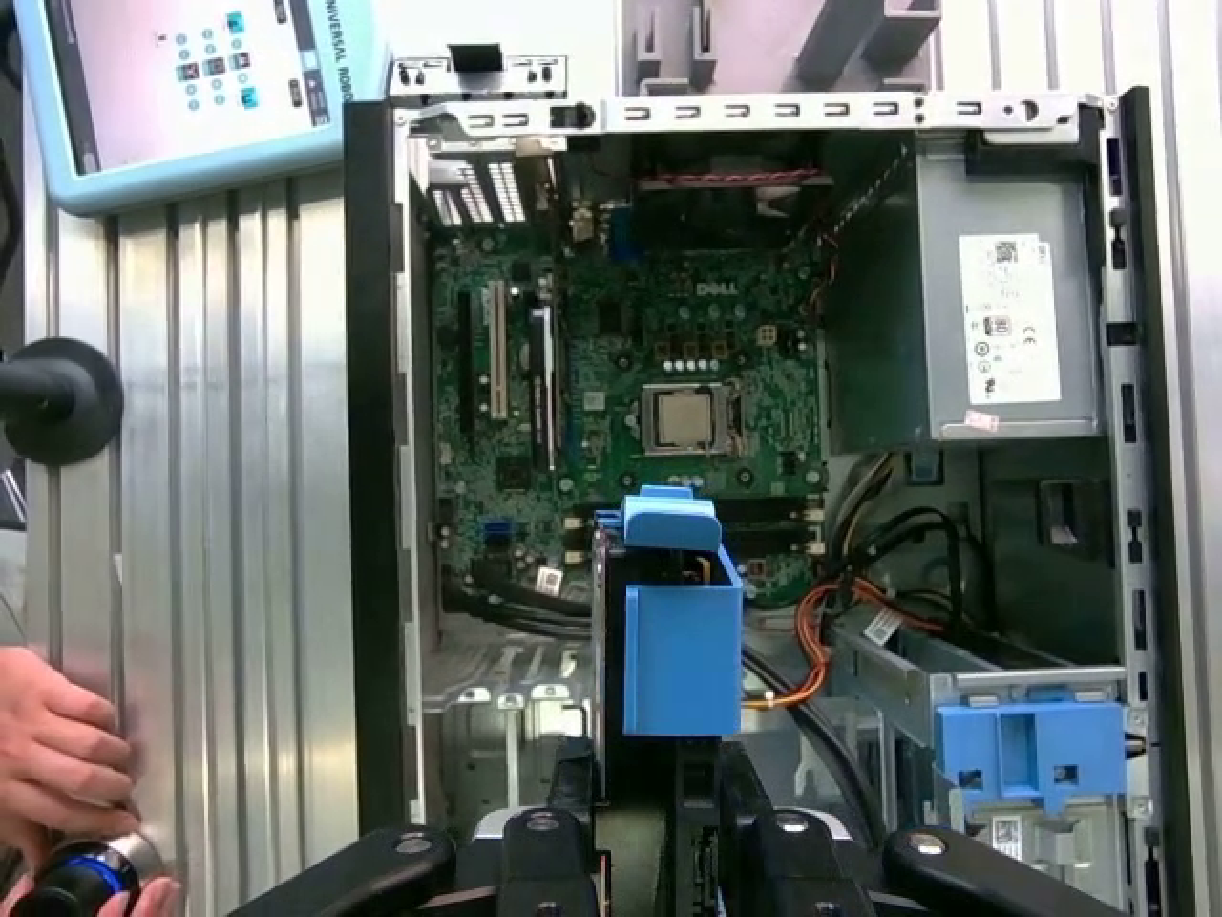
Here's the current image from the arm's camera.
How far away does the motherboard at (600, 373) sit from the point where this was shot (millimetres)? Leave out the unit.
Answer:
480
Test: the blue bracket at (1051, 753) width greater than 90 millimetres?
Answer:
No.
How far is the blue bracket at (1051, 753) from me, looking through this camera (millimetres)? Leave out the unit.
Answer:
324
